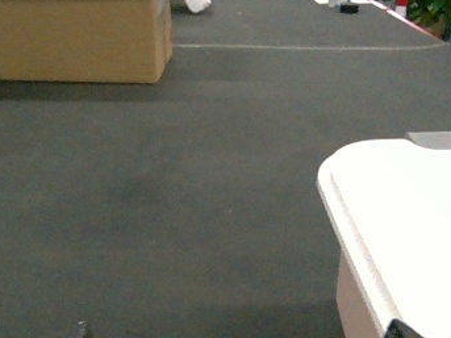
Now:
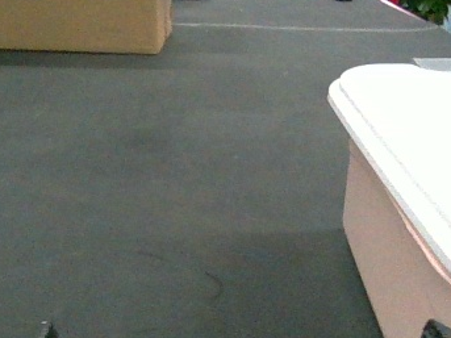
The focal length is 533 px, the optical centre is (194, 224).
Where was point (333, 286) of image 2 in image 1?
out of view
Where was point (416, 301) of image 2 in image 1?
out of view
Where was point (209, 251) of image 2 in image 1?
[198, 330]
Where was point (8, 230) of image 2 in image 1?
out of view
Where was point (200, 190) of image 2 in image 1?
[192, 252]
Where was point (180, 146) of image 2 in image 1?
[175, 197]
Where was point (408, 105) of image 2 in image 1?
[398, 203]
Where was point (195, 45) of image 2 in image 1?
[195, 71]
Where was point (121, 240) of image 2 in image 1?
[108, 316]
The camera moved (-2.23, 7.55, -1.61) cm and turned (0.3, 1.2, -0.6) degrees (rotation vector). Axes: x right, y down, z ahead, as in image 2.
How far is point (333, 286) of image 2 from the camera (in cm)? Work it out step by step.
In image 1: out of view, so can't triangulate
Depth: about 46.3 cm
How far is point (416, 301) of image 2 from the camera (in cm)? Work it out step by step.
In image 1: out of view, so can't triangulate
Depth: about 32.6 cm
